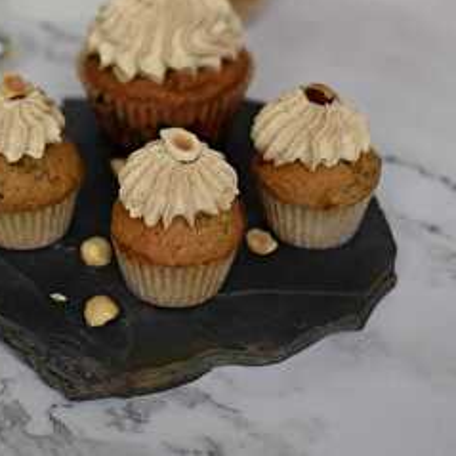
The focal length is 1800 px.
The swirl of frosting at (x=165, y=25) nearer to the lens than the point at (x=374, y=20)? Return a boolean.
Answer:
True
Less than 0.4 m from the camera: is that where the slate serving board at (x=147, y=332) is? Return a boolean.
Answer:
False
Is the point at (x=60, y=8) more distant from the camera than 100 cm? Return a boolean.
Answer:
False
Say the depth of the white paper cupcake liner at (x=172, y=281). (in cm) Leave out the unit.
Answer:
59.0
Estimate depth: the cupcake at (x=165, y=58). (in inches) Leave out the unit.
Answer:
25.3
